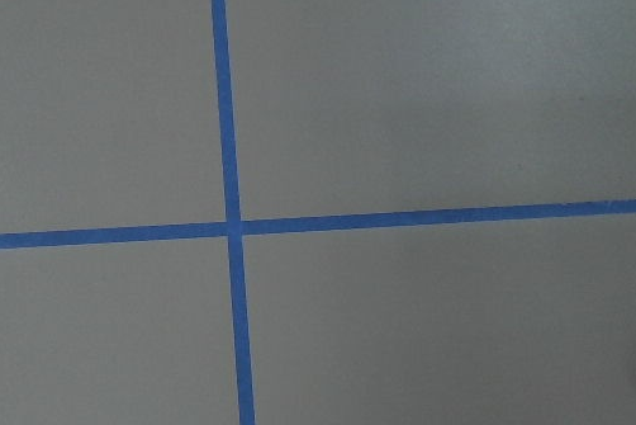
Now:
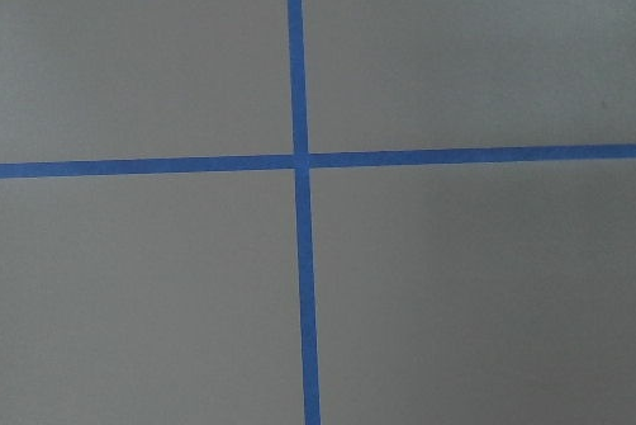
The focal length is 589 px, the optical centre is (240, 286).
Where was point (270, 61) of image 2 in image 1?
[200, 131]
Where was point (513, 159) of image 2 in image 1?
[436, 221]
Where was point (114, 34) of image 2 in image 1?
[44, 106]
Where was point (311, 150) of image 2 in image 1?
[243, 218]
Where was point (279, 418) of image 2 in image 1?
out of view
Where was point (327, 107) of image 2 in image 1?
[257, 175]
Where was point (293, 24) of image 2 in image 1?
[221, 95]
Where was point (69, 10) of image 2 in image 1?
out of view
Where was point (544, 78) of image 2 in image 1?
[462, 143]
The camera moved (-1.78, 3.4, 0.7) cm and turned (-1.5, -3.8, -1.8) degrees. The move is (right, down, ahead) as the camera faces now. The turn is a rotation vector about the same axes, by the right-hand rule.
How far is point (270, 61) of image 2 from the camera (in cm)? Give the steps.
In image 1: (200, 131)
Lens distortion: small
Corrected for the turn = (200, 131) rotated by (1.5, 3.8, 1.8) degrees = (244, 114)
Disparity in y = 114 - 61 = 53 px
Pixels from centre = 114 - 286 = -172 px
Depth = (focal length × move down - pixels from centre × move ahead) / disparity = (589 × 3.4 - (-172) × 0.7) / 53 = (2002.6 - (-120.4)) / 53 = 2123 / 53 = 40.1 cm
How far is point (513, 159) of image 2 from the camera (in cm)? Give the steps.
In image 1: (436, 221)
Lens distortion: small
Corrected for the turn = (436, 221) rotated by (1.5, 3.8, 1.8) degrees = (483, 211)
Disparity in y = 211 - 159 = 52 px
Pixels from centre = 211 - 286 = -75 px
Depth = (focal length × move down - pixels from centre × move ahead) / disparity = (589 × 3.4 - (-75) × 0.7) / 52 = (2002.6 - (-52.5)) / 52 = 2055.1 / 52 = 39.5 cm
